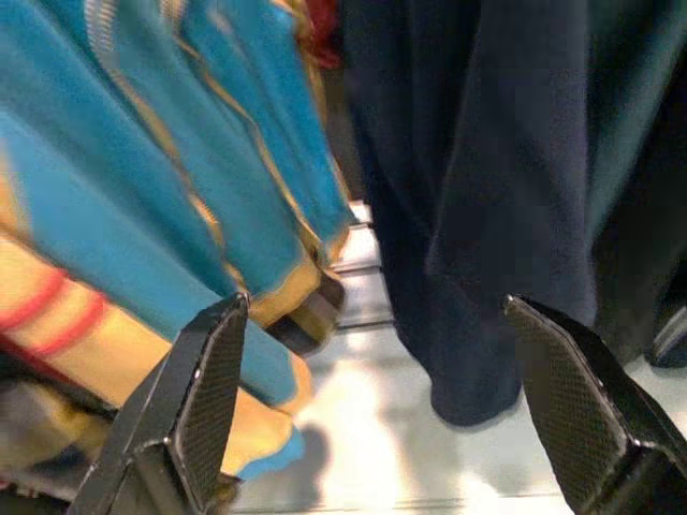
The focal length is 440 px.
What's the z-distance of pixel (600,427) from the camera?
roughly 2.8 inches
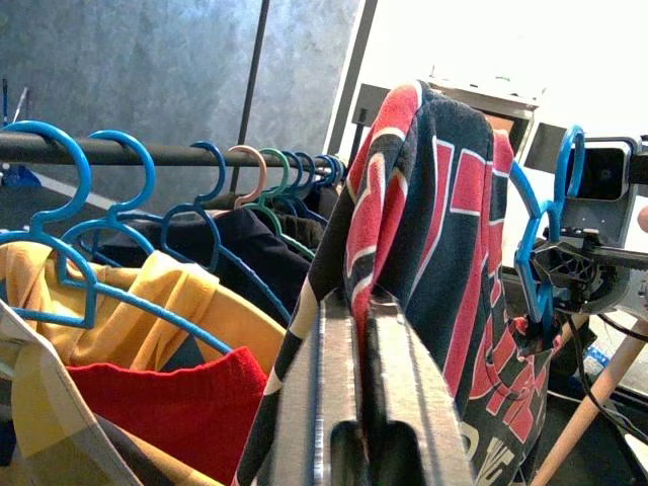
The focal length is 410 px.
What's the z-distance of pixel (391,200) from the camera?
roughly 3.9 inches
